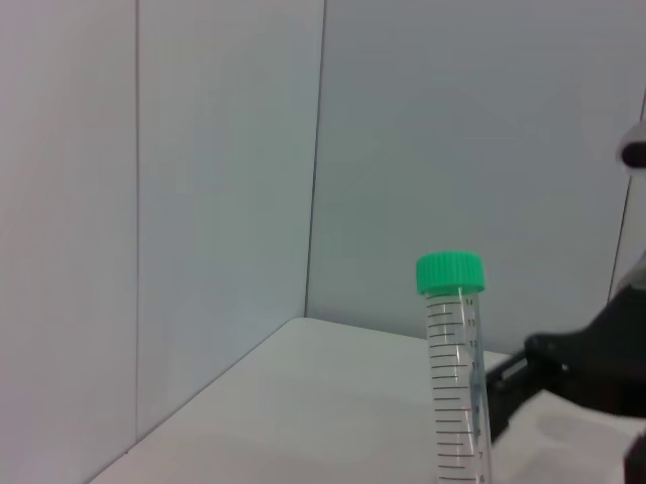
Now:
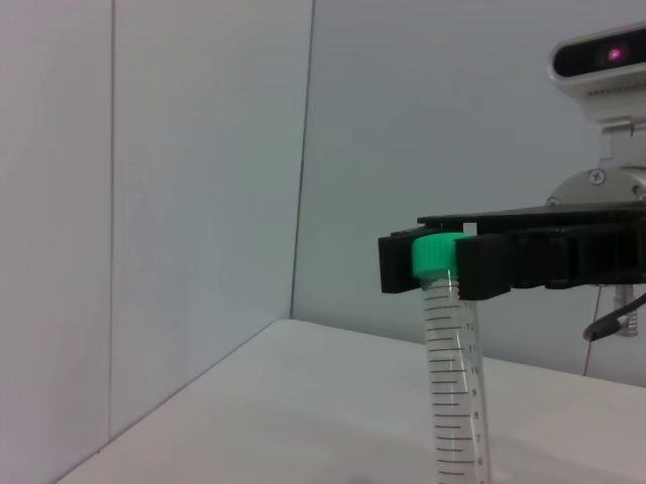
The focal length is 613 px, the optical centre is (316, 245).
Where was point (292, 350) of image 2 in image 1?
[308, 348]
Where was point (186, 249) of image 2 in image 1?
[205, 253]
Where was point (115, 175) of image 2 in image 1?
[138, 185]
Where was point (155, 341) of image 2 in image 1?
[178, 343]
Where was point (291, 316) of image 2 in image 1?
[305, 313]
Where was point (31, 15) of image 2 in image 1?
[58, 34]
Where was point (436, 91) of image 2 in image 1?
[445, 90]
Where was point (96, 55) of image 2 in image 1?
[118, 70]
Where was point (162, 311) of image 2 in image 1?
[183, 313]
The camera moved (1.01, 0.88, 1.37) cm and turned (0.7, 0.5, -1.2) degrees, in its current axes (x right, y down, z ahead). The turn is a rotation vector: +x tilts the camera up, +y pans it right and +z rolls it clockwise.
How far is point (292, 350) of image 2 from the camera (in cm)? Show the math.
In image 1: (308, 348)
Lens distortion: small
With the camera's turn undone = (308, 348) rotated by (-0.7, -0.5, 1.2) degrees = (300, 355)
Disparity in x = 300 − 292 = 8 px, too small to triangulate
Estimated depth ≈ 75.1 cm
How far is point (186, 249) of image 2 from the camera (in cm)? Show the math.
In image 1: (205, 253)
Lens distortion: small
With the camera's turn undone = (205, 253) rotated by (-0.7, -0.5, 1.2) degrees = (199, 258)
Disparity in x = 199 − 186 = 13 px
Pixels from centre = 199 − 316 = -117 px
Depth = (focal length × move right − pixels from centre × move ahead) ÷ disparity = (613 × 1.01 − (-117) × 1.37) ÷ 13 = (619.13 − (-160.29)) ÷ 13 = 779.42 ÷ 13 = 60.0 cm
